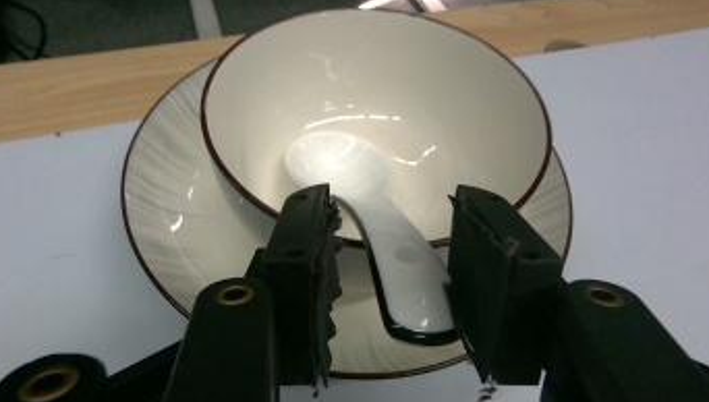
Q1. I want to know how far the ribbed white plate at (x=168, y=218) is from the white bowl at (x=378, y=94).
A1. 10.0cm

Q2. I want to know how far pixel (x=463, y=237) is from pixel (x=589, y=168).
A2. 18.4cm

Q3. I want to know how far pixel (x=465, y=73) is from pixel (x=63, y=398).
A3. 16.5cm

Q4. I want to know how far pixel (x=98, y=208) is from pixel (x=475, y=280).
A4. 17.8cm

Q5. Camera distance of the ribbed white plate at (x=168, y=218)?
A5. 17.5cm

